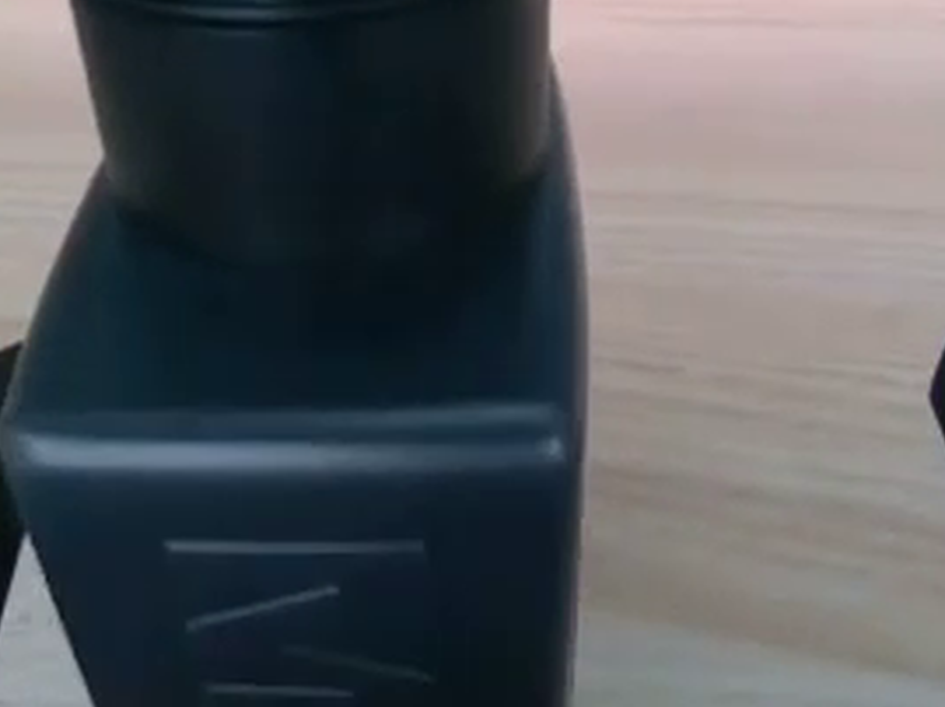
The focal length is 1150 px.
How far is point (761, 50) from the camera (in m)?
0.333
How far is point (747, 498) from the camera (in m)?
0.207
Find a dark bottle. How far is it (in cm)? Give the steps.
Pixel: (295, 418)
Opposite edges: (12, 392), (582, 392)
Size in the image = 582 - 12 = 570 px
True size: about 3.6 cm
Depth = focal length * true size / size in the image = 1150 * 3.6 / 570 = 7.3 cm
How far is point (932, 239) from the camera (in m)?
0.262
